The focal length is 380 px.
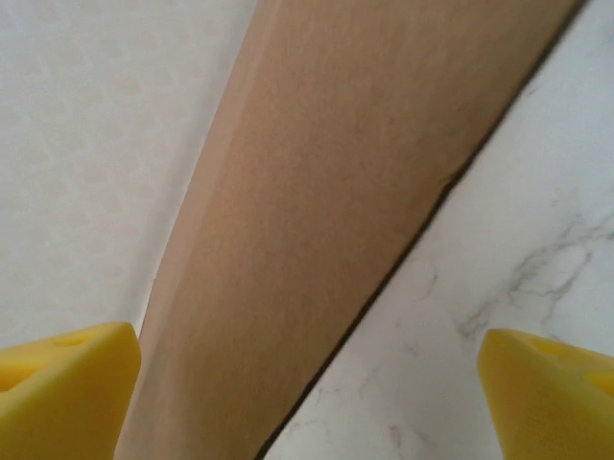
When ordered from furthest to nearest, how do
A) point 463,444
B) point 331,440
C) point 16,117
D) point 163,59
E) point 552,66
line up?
point 163,59 > point 16,117 > point 331,440 > point 552,66 > point 463,444

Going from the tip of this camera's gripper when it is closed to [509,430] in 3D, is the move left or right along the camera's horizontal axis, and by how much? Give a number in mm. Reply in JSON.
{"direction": "right", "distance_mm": 45}

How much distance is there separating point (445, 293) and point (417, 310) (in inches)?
0.93

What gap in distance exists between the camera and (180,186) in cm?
58.3

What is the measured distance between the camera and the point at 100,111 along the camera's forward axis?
482 mm

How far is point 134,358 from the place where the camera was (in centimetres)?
9.3

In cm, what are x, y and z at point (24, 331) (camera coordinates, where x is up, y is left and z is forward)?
(-13.9, 38.1, 50.4)

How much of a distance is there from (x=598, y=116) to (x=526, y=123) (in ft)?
0.12

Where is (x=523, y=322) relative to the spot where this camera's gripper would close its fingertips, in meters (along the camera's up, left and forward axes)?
(-0.025, -0.125, 0.120)

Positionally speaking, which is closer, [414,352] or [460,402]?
[460,402]

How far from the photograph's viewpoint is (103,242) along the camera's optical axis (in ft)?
1.75

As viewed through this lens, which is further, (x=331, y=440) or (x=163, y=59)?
(x=163, y=59)

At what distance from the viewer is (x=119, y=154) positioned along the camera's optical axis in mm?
513

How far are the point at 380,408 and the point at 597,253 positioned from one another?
16.6cm

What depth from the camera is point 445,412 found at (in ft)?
0.76

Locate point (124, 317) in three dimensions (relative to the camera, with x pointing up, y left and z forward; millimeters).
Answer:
(-141, 286, 588)

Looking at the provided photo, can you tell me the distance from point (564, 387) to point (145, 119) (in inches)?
21.97

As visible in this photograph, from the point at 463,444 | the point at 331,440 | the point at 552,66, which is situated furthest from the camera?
the point at 331,440

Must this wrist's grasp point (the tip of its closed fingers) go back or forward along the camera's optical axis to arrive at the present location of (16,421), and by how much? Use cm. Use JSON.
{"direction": "back", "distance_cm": 3.6}

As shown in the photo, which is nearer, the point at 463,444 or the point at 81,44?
the point at 463,444

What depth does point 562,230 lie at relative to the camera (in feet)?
0.70

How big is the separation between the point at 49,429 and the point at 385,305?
0.791 feet

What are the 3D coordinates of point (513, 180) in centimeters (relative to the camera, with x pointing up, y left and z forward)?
(3.1, -13.4, 24.0)

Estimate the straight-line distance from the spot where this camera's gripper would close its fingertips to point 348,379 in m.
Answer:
0.21

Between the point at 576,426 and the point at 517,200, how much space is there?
202 mm

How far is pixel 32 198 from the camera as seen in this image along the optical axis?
46.4cm

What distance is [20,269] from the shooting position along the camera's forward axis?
0.48 meters
